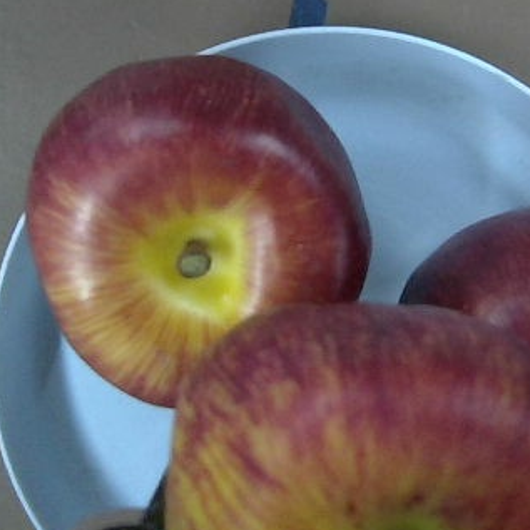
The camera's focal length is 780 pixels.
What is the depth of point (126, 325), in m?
0.151
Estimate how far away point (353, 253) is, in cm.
15.7
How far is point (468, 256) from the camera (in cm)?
17.4
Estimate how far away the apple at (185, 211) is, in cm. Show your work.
True size ≈ 6.6 cm
Opposite edges: (47, 293), (330, 127)
Apparent size = √((330 - 47)² + (293 - 127)²) = 328 px
Depth = focal length · true size / apparent size = 780 · 6.6 / 328 = 15.7 cm
